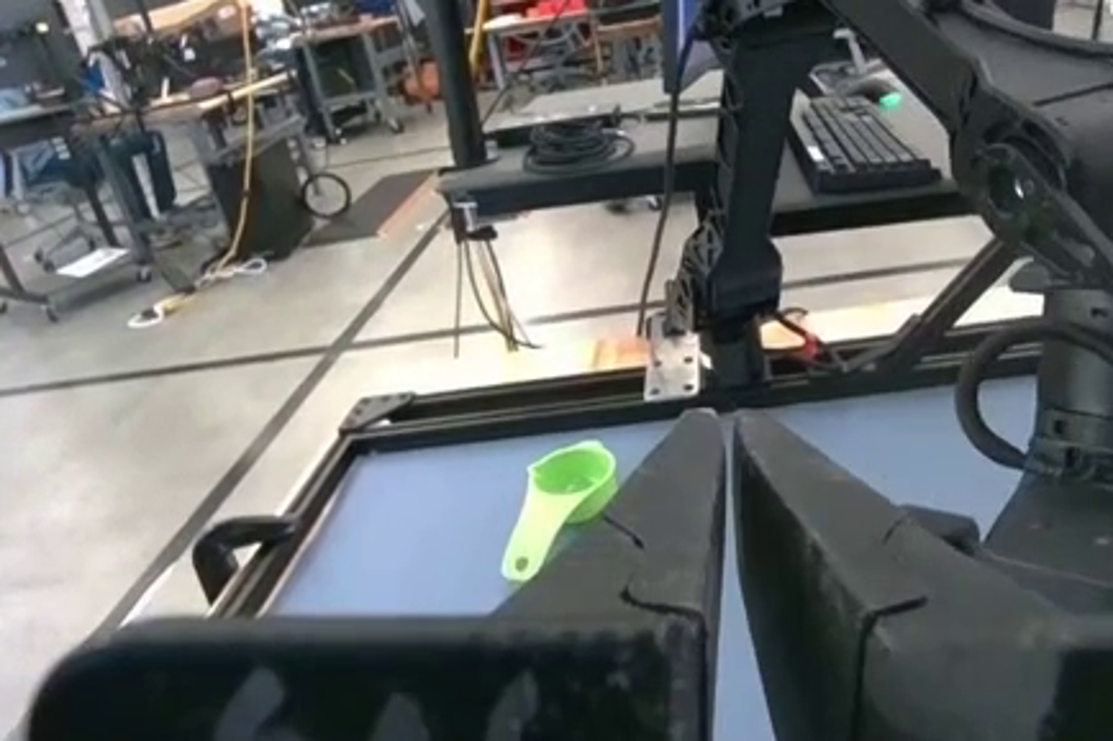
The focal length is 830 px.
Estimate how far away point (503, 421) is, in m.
0.768
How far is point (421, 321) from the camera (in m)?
3.338
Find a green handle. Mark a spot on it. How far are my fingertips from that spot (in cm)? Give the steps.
Where the fingertips would meet: pixel (728, 445), depth ≈ 11.0 cm
Green handle: pixel (544, 514), depth ≈ 60.5 cm
Ahead = object depth − fingertip depth = 60.5 − 11.0 = 49.5 cm
Right of the fingertips ≈ -8.7 cm
Down from the fingertips ≈ 13.7 cm
Total distance = √(ahead² + right² + down²) = √(49.5² + (-8.7)² + 13.7²) = 52.1 cm
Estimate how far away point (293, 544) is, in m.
0.656
